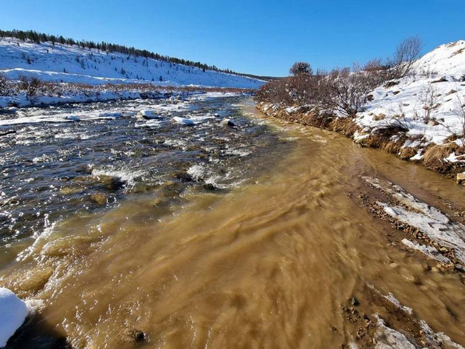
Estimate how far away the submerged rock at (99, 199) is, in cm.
529.3
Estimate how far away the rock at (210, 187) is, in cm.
600.8
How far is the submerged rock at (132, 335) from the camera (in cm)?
249.2
